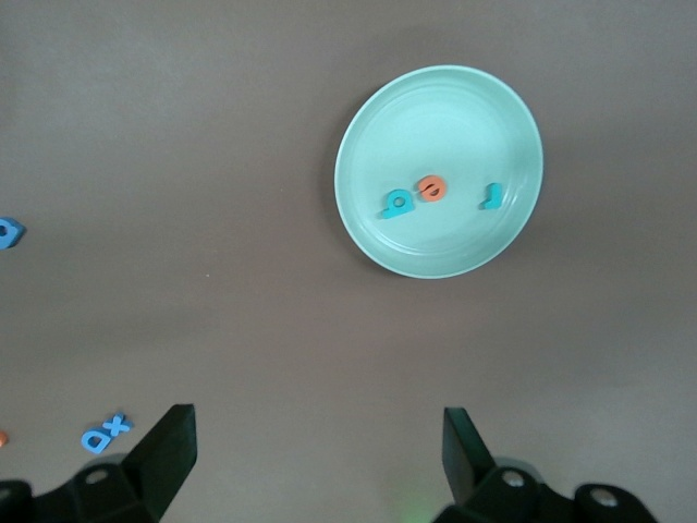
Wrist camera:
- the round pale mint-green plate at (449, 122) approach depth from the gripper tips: 25.1 centimeters
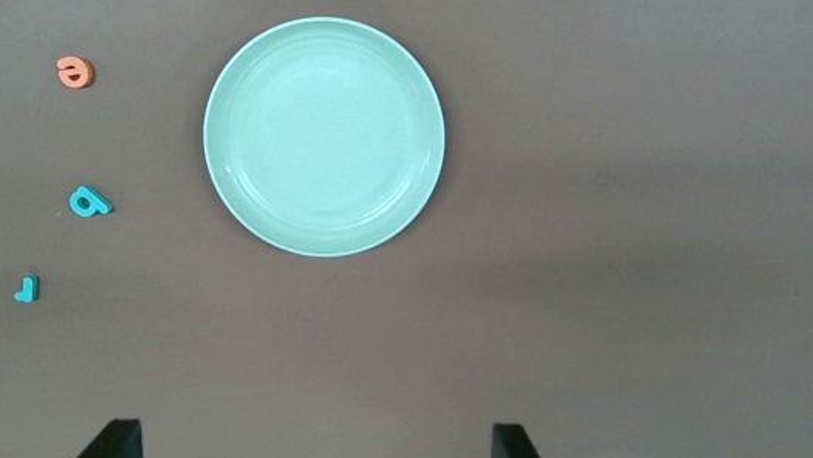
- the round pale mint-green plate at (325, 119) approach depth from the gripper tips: 35.3 centimeters
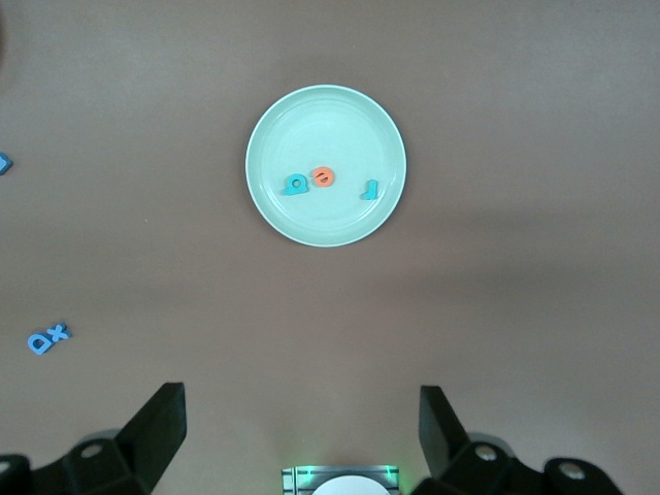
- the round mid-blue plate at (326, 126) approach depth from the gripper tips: 35.3 centimeters
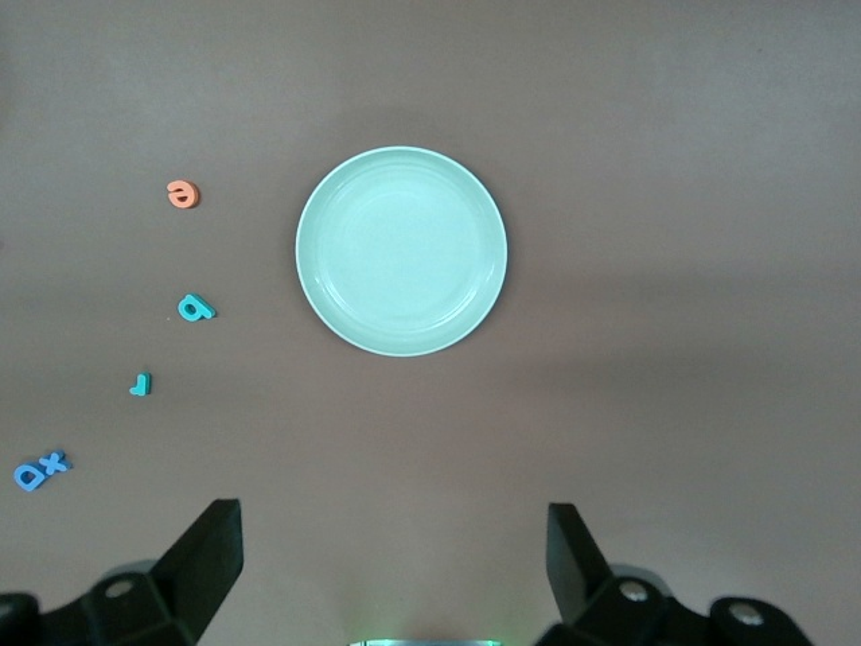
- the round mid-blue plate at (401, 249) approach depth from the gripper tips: 35.5 centimeters
